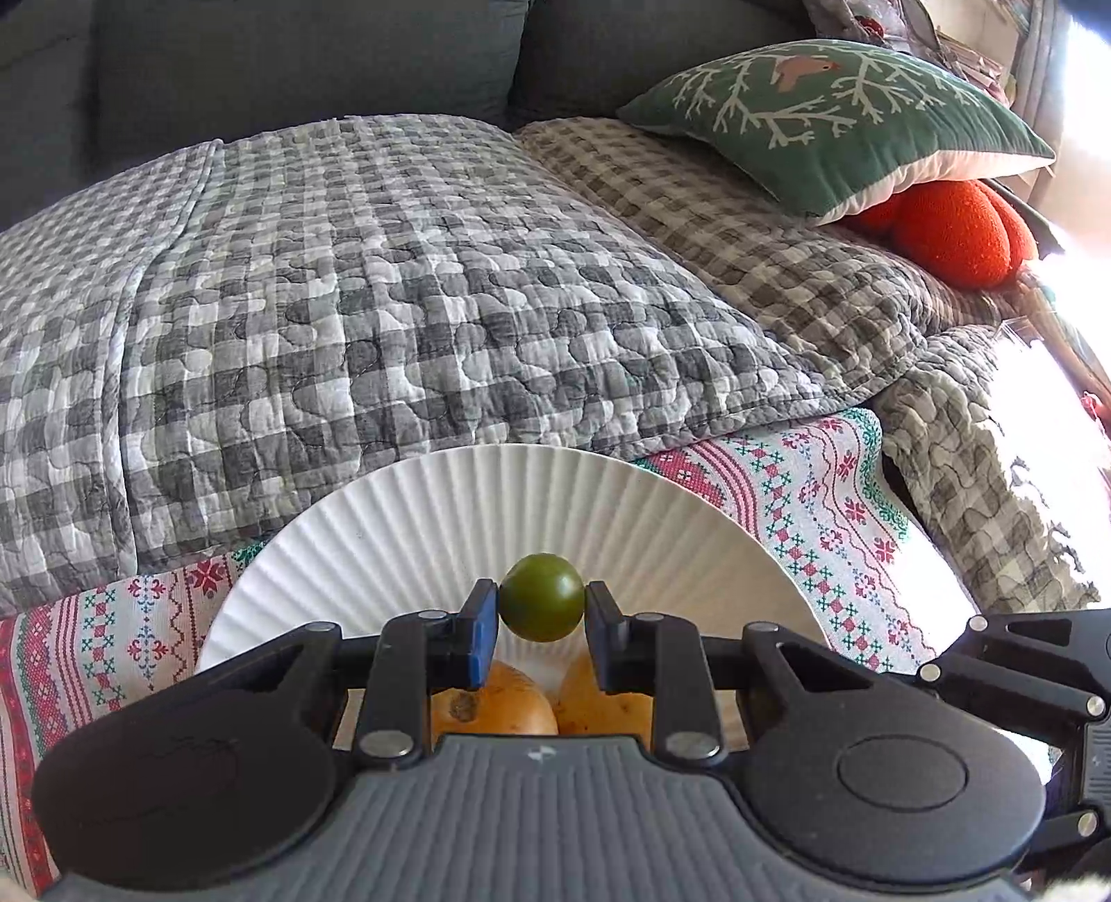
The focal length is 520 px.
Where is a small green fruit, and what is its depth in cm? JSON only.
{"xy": [542, 606], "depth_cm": 14.2}
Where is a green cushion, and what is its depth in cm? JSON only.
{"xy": [834, 118], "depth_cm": 28.4}
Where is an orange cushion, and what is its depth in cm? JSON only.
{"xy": [952, 233], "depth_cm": 32.6}
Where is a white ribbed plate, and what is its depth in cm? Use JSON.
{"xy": [431, 514], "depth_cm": 18.2}
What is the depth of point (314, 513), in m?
0.166
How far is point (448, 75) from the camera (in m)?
0.477
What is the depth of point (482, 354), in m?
0.220
